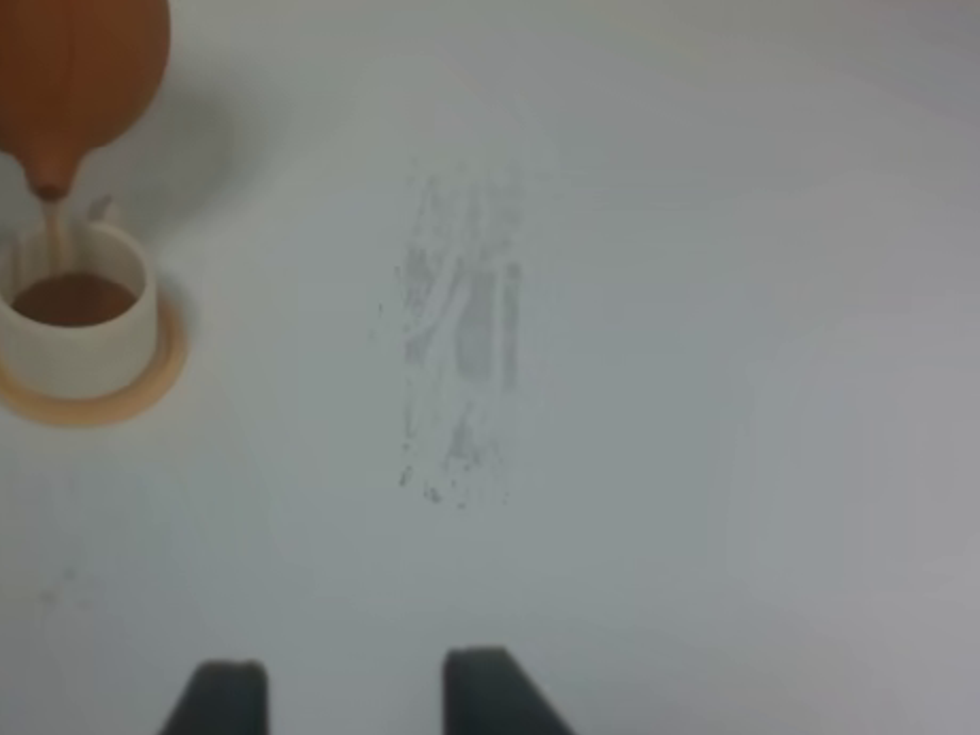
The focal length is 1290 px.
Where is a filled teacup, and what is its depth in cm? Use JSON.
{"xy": [67, 307], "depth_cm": 45.4}
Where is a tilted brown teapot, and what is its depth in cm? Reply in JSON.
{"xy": [39, 7], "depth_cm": 35.6}
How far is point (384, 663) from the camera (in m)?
0.401
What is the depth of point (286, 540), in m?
0.427
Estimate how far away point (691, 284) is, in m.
0.522
